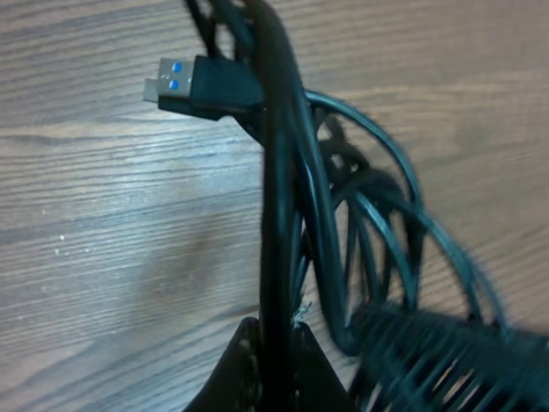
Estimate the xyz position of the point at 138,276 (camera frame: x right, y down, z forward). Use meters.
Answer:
(-0.104, 0.054, 0.292)

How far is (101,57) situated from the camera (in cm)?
29.5

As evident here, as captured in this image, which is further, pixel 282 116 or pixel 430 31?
pixel 430 31

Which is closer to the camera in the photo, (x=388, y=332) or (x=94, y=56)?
(x=388, y=332)

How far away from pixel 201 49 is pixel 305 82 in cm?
9.3

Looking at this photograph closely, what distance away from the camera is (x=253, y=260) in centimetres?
31.4

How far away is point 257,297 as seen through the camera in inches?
12.30

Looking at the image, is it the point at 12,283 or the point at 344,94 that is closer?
the point at 12,283

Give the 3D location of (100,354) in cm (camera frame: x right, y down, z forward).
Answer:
(-12.9, 11.0, 28.2)

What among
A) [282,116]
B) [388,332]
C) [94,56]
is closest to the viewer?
[282,116]

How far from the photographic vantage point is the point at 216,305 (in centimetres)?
30.4

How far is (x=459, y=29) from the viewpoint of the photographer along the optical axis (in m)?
0.378

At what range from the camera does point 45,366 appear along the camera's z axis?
0.273m

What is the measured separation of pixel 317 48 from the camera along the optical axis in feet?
1.113

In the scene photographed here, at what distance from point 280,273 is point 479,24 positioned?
0.423 meters

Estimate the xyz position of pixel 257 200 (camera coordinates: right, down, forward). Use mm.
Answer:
(-14, -5, 317)

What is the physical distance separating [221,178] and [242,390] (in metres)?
0.259

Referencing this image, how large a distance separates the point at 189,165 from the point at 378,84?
191 mm

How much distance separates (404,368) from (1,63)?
32.9cm

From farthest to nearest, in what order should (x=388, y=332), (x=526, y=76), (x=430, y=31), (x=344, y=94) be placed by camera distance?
1. (x=526, y=76)
2. (x=430, y=31)
3. (x=344, y=94)
4. (x=388, y=332)

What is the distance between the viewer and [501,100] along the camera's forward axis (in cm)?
38.6

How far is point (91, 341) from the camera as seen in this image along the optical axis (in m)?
0.281

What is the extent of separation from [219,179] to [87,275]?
12.3 cm
